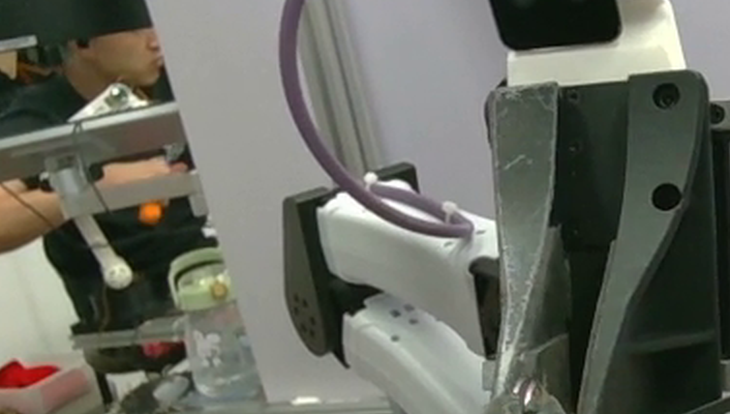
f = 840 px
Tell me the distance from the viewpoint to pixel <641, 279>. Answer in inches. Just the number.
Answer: 7.8
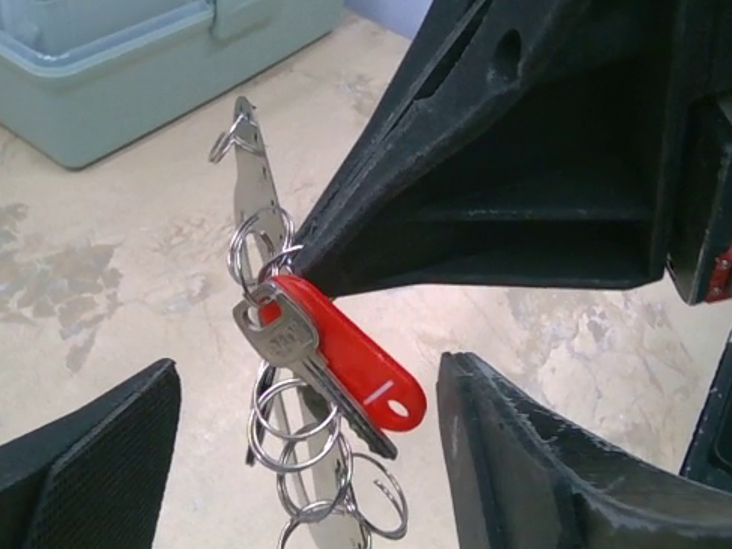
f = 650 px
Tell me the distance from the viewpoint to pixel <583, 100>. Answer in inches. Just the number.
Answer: 4.5
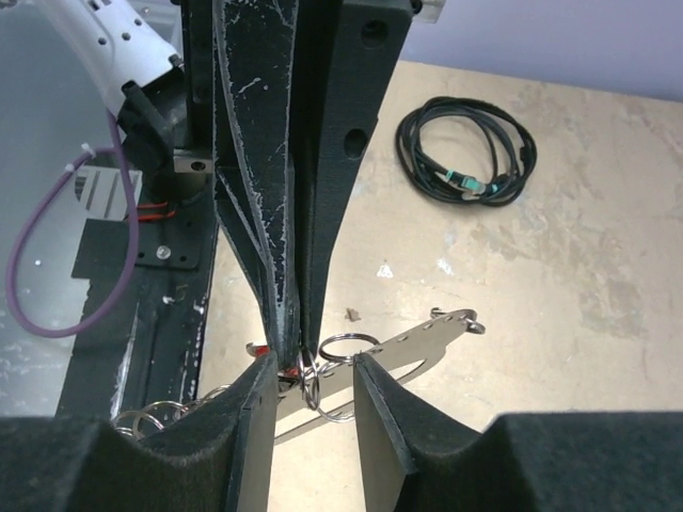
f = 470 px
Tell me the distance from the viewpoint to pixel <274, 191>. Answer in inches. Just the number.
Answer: 5.6
